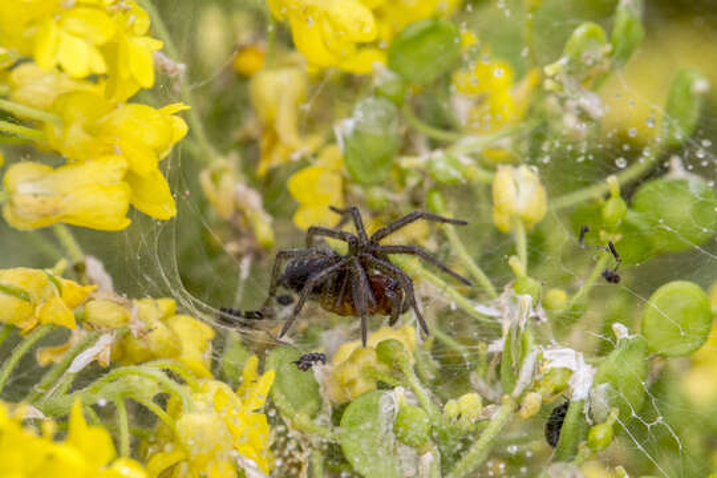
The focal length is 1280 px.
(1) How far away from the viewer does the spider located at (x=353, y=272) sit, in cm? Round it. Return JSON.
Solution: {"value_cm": 10}
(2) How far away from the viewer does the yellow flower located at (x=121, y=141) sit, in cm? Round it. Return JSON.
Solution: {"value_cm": 9}
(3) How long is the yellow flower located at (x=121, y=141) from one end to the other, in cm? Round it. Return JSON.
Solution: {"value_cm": 1}
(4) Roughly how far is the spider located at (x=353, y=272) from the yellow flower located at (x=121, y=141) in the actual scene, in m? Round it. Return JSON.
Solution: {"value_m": 0.02}
